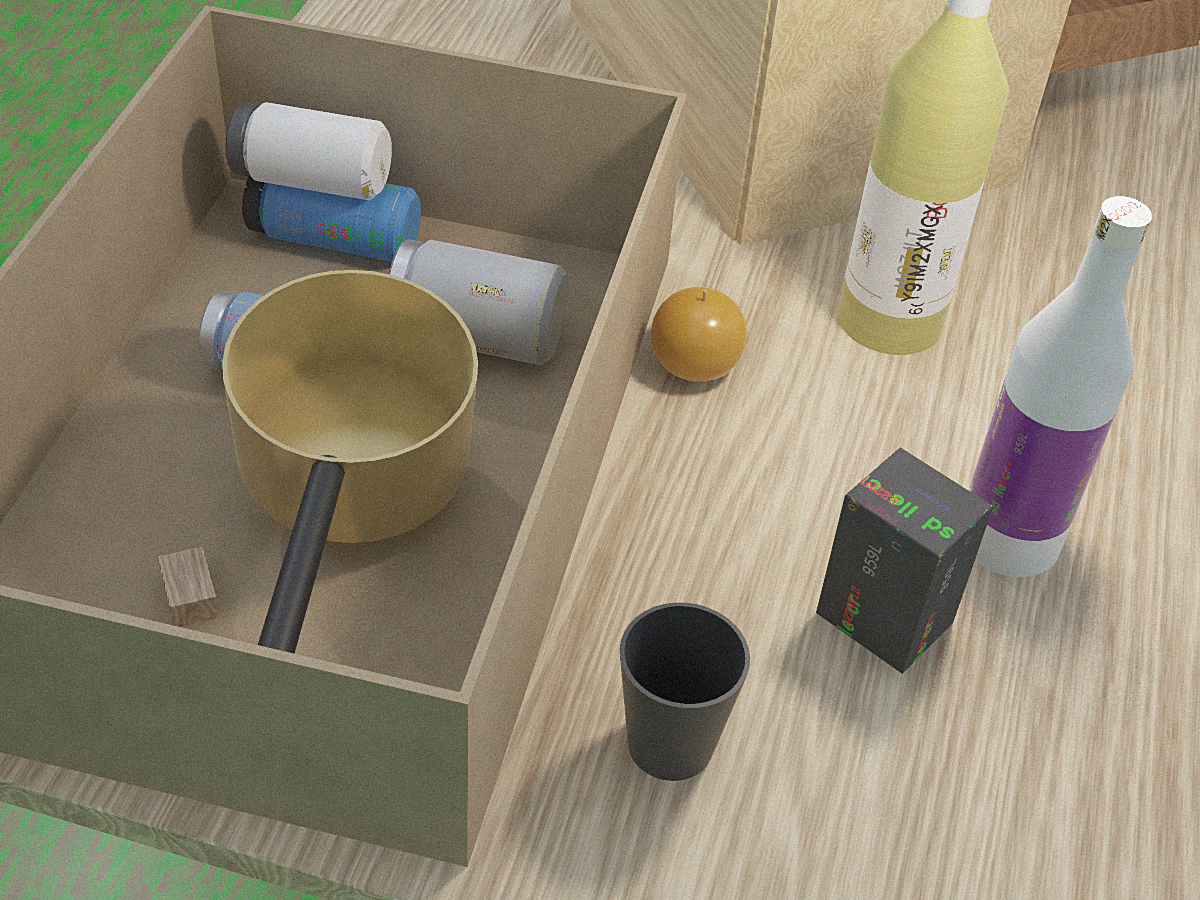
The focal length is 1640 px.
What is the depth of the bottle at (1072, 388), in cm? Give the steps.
Actual size ≈ 7.4 cm
Endpoints: (1008, 367), (1119, 404)
Size in pixels = sqrt((1119 - 1008)^2 + (404 - 367)^2) = 117 px
Depth = focal length * actual size / size in pixels = 1640 * 7.4 / 117 = 103.7 cm
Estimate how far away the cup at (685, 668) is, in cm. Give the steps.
Actual size ≈ 11.5 cm
Endpoints: (685, 602), (685, 779)
Size in pixels = 779 - 602 = 177 px
Depth = focal length * actual size / size in pixels = 1640 * 11.5 / 177 = 106.6 cm
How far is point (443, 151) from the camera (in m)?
1.37
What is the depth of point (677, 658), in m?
1.05
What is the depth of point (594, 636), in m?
1.12
